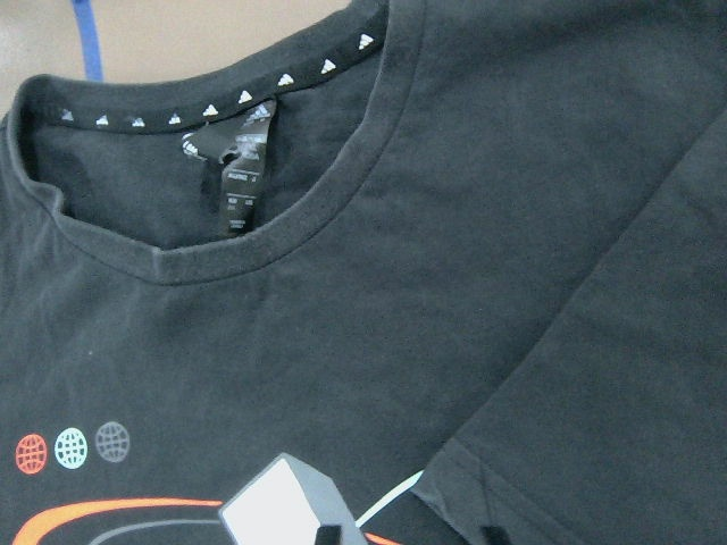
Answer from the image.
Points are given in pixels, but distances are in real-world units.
line length point (x=644, y=301) to point (x=319, y=193): 5.0 inches.
3D dist point (x=148, y=481) to point (x=601, y=402): 7.3 inches.
distance point (x=404, y=349) to point (x=262, y=346): 2.3 inches.
point (x=319, y=193) depth estimate: 8.4 inches.
shallower of point (x=561, y=479) and point (x=262, y=346): Point (x=561, y=479).
